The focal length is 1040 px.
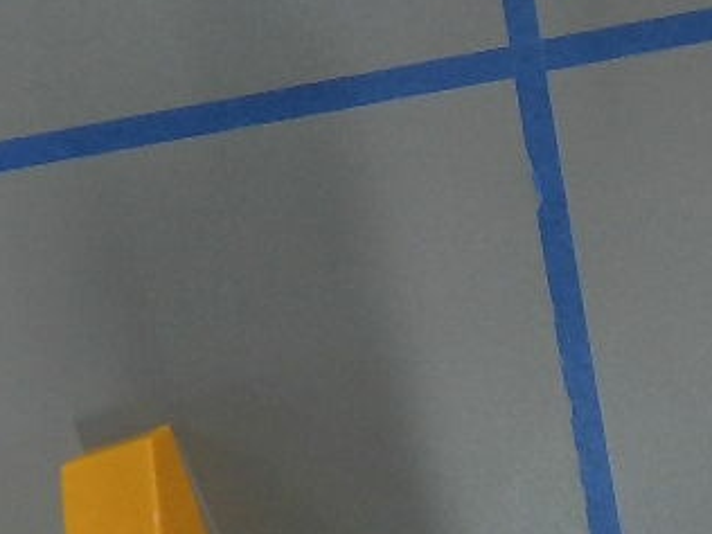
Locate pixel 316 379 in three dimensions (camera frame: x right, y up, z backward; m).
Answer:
(-0.013, -0.036, -0.338)

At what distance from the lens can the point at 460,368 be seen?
1.085 ft

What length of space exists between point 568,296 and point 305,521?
0.113 metres

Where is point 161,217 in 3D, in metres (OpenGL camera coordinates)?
(-0.062, 0.016, -0.341)

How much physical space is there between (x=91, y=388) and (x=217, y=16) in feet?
0.419

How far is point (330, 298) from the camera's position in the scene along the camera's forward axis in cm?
33.5

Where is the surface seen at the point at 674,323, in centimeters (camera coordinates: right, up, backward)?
(9.9, -1.8, -31.9)

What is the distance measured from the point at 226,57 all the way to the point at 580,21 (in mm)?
112

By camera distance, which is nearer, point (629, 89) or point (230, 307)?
point (629, 89)

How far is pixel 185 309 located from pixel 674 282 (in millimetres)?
156

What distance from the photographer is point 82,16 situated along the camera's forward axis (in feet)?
1.111

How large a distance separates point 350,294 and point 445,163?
5.1cm

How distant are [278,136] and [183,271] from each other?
0.176 feet

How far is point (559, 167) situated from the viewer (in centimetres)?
32.0

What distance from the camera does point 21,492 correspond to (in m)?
0.357

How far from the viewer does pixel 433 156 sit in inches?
12.83

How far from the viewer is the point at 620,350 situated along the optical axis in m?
0.323

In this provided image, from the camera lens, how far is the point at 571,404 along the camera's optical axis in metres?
0.326

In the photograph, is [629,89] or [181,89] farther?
[181,89]

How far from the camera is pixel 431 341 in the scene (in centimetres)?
33.1
